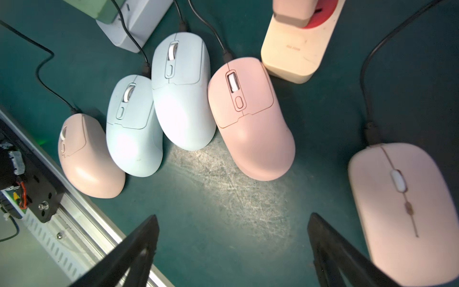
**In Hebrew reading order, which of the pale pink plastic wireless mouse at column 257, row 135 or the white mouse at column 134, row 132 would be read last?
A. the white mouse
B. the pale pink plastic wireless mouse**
A

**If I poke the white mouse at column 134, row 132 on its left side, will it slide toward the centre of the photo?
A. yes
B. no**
A

